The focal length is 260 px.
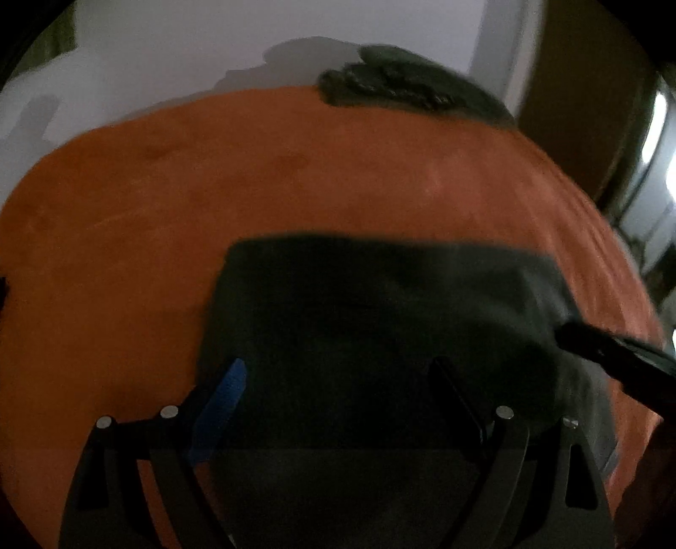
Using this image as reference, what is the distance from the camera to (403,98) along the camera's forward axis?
1.636ft

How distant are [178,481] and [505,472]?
85 mm

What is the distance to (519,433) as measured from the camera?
5.8cm

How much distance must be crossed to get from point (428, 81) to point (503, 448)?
745 millimetres

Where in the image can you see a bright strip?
(655, 131)

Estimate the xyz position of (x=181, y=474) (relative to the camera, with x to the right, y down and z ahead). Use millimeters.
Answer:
(-40, 49, 45)

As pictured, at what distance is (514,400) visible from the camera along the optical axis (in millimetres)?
138

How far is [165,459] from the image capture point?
49 mm

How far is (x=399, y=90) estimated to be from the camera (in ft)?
1.62

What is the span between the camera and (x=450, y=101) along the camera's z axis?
1.619ft

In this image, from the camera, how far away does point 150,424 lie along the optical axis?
6.3cm

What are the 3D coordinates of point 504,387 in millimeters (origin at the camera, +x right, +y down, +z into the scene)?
(119, 73, 146)

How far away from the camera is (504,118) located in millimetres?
493
